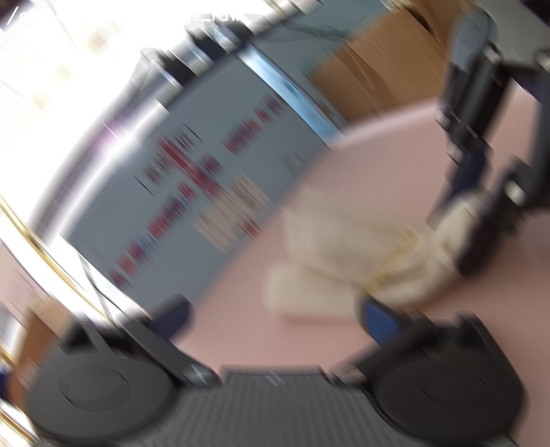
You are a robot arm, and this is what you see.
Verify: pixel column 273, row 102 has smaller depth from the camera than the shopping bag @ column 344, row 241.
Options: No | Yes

No

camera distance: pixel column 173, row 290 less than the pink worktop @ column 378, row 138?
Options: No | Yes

No

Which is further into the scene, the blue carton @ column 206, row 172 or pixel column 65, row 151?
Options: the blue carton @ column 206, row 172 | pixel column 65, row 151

pixel column 65, row 151

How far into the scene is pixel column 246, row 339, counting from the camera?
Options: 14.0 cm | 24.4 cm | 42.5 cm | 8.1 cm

24.4 cm

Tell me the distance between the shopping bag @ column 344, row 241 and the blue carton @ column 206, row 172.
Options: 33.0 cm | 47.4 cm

33.0 cm

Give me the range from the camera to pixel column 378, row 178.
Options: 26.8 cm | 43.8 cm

26.8 cm

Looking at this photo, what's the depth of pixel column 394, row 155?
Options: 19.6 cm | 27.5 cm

27.5 cm

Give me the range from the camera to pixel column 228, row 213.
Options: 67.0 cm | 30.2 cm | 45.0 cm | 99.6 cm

45.0 cm

